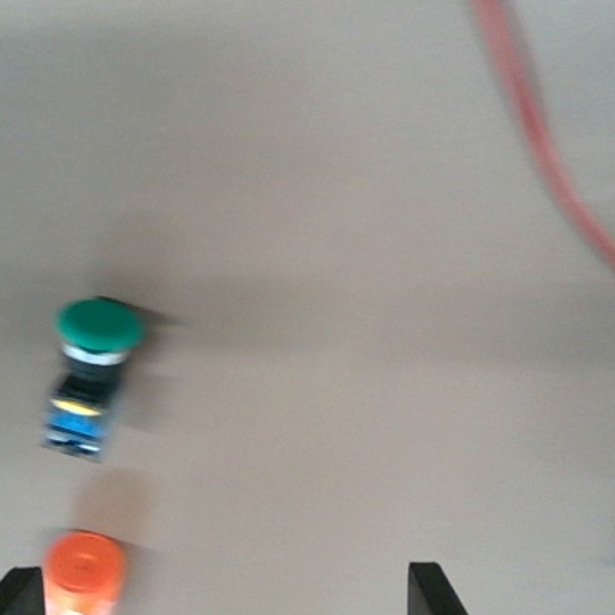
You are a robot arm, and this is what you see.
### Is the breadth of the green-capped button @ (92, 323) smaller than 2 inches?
Yes

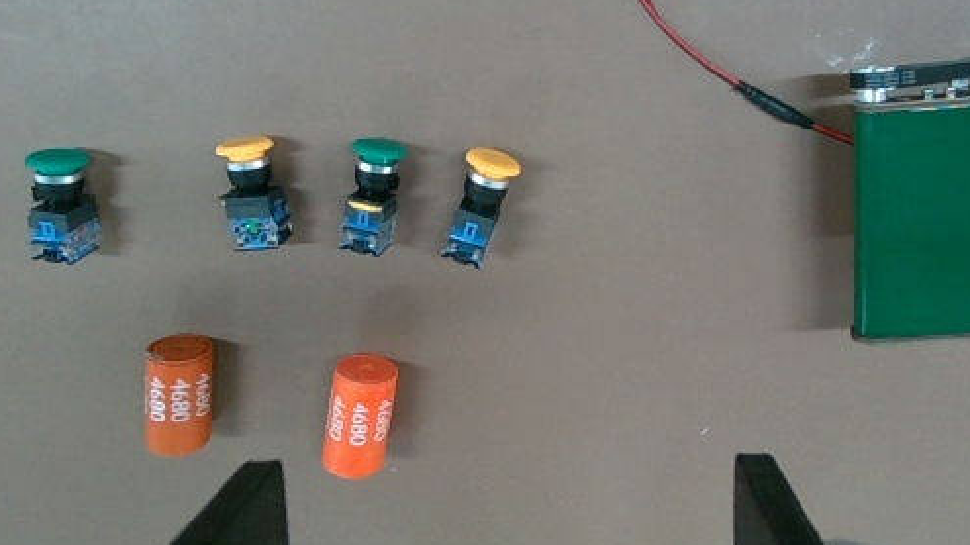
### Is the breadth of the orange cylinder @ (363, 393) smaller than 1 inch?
No

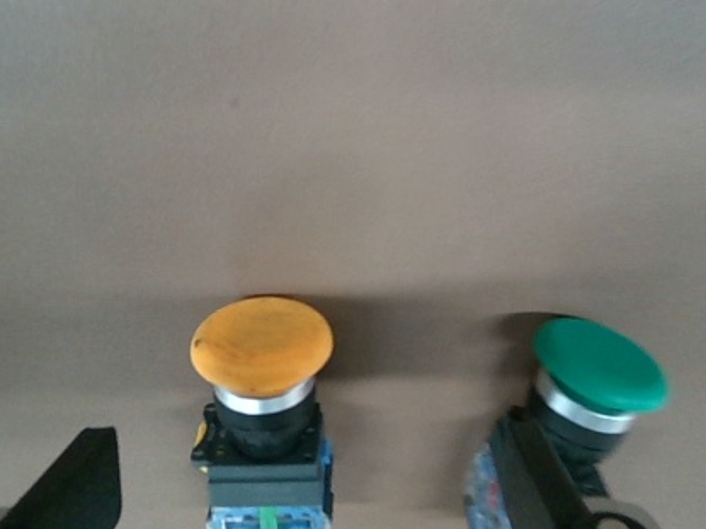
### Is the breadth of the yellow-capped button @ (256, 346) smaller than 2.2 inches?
Yes

